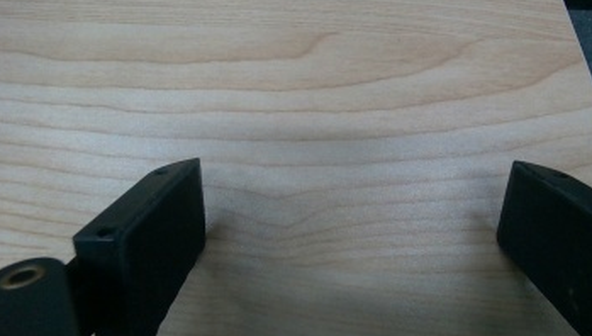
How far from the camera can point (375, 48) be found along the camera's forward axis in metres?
0.132

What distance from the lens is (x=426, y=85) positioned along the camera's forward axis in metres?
0.123

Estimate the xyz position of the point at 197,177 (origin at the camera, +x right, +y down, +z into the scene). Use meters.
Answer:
(-0.022, 0.002, 0.086)

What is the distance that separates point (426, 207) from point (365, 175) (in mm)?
20

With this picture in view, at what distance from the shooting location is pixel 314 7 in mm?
143

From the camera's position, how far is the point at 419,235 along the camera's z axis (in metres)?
0.101

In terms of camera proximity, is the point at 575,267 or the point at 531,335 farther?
the point at 531,335

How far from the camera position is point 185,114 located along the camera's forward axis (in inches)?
4.83

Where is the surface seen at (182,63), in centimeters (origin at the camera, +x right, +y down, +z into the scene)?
(-4.0, -3.7, 13.3)

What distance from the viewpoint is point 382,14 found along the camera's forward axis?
0.140 m

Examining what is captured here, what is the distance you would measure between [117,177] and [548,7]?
168 millimetres

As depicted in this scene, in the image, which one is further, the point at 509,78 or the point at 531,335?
the point at 509,78

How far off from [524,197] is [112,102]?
0.125m

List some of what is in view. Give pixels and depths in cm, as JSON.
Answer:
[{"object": "bench", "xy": [338, 70], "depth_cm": 12.8}]

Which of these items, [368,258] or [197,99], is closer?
[368,258]

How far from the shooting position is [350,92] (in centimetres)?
12.4

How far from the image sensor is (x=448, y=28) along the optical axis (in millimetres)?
135
